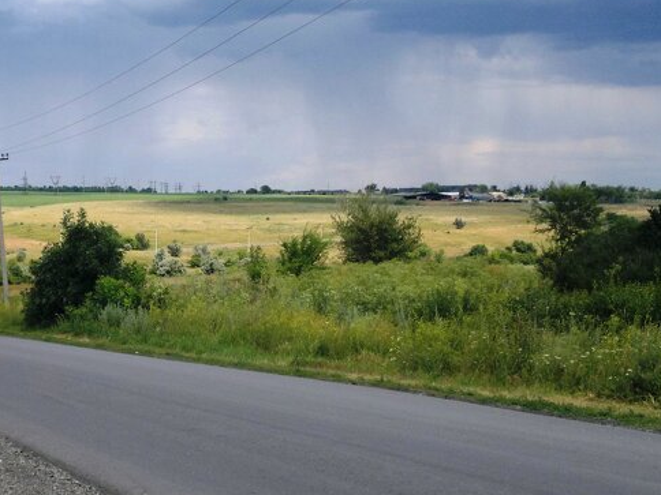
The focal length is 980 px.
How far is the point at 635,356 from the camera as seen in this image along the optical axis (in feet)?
46.7

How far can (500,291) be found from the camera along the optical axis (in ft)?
85.0

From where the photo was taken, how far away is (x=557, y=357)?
1520 centimetres

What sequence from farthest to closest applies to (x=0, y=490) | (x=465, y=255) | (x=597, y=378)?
1. (x=465, y=255)
2. (x=597, y=378)
3. (x=0, y=490)

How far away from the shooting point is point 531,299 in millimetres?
21059

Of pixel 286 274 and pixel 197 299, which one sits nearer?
pixel 197 299

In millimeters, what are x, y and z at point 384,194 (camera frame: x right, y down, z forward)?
(3572, -3663, 69582)

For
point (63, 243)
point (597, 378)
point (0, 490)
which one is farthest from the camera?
point (63, 243)

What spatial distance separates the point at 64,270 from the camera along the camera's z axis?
37.4 m

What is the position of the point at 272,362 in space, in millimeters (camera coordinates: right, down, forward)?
(-1232, 2402, 20463)

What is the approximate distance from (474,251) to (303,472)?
65299 millimetres

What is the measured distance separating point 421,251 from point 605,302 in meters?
47.9

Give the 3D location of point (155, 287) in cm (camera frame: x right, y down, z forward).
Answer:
(-637, 145, 3507)

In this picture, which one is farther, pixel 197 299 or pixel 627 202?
pixel 627 202

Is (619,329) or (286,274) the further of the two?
(286,274)

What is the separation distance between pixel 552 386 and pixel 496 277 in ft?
116

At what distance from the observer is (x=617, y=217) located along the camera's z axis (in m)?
58.9

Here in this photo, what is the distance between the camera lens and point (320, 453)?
9.65 meters

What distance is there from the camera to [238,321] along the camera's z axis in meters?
26.4

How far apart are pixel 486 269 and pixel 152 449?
46.6m

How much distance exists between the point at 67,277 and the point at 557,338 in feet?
82.6

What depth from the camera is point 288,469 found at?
893cm

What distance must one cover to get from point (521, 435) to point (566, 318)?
8.70m
